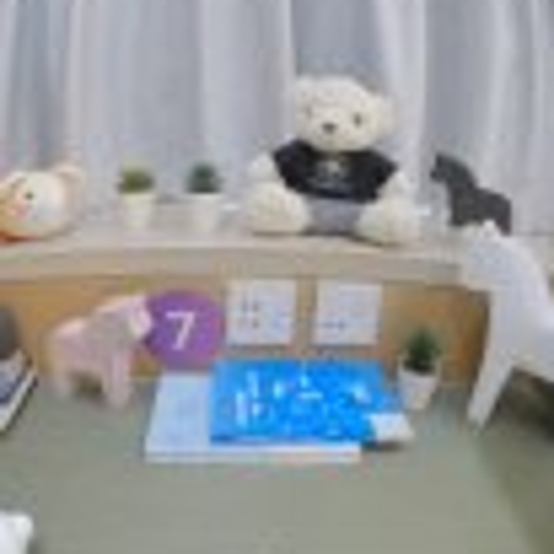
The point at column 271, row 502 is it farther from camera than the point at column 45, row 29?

No.

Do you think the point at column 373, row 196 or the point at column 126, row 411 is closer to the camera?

point at column 126, row 411

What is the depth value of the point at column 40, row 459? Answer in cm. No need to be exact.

46

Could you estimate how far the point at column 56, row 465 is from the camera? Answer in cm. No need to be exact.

46

